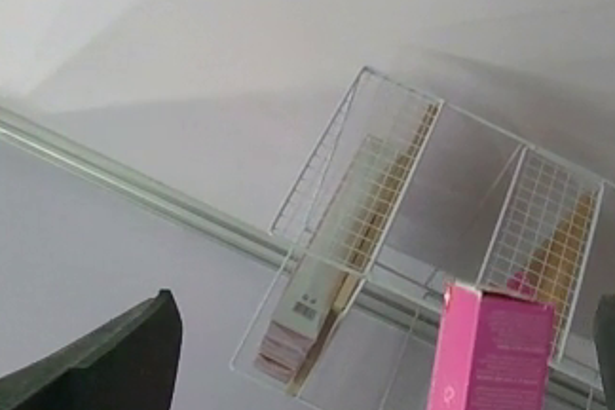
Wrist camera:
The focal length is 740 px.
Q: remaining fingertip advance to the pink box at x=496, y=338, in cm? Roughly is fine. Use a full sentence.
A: The axial distance from the jaws to the pink box at x=496, y=338 is 6 centimeters.
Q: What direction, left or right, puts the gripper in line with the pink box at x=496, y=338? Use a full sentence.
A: With respect to the fingers, the pink box at x=496, y=338 is located on the right.
